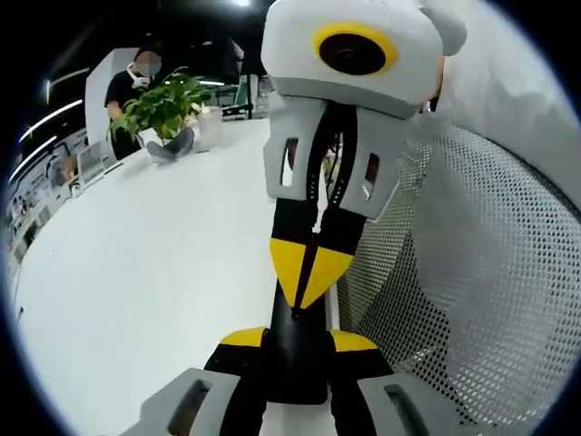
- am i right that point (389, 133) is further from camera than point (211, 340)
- nope
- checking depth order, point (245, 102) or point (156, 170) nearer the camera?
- point (156, 170)
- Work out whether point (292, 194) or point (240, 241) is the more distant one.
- point (240, 241)
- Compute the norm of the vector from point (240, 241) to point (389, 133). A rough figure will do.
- 7in
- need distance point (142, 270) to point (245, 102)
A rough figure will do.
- 71in
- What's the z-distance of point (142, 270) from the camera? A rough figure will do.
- 6in
